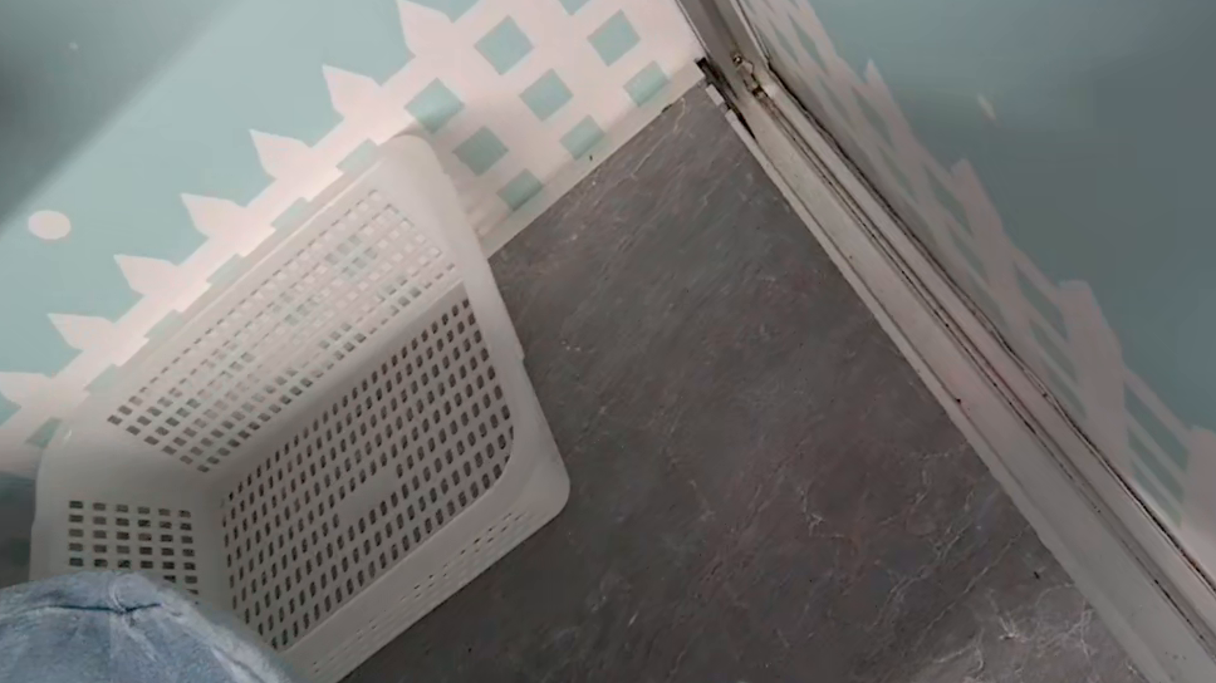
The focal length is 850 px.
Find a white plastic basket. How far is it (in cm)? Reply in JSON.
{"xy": [313, 456], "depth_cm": 61.3}
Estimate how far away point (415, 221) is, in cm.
56.1
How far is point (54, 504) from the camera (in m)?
0.56
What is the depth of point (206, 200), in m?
0.54
